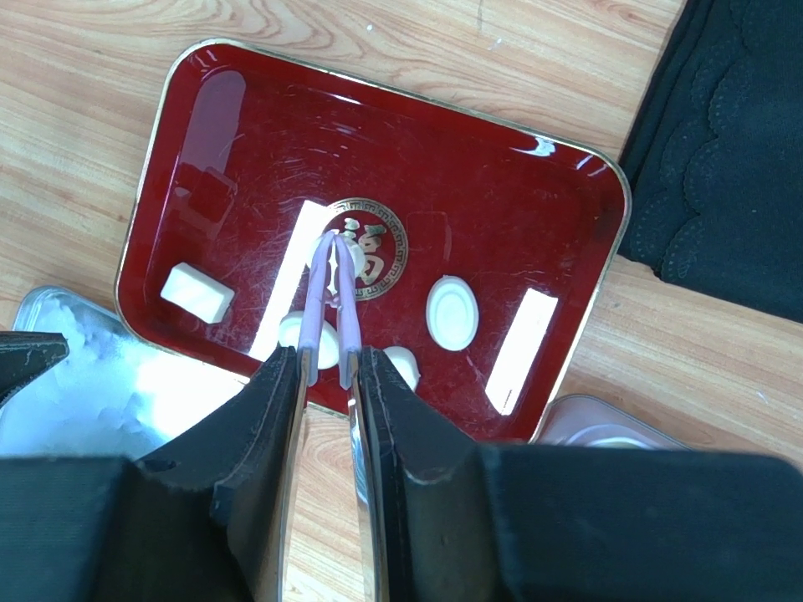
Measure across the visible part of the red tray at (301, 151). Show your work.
Actual size ≈ 24.0 cm
Edges: (141, 179), (588, 309)
Apparent size = √((588 - 141)² + (309 - 179)²) = 466 px
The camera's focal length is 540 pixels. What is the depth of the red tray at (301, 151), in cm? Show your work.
Depth = focal length × actual size / apparent size = 540 × 24.0 / 466 = 27.8 cm
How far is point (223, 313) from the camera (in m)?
0.30
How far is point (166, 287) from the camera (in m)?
0.30
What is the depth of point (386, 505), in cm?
6.8
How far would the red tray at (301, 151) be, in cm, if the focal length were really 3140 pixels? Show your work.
Depth = focal length × actual size / apparent size = 3140 × 24.0 / 466 = 161.7 cm
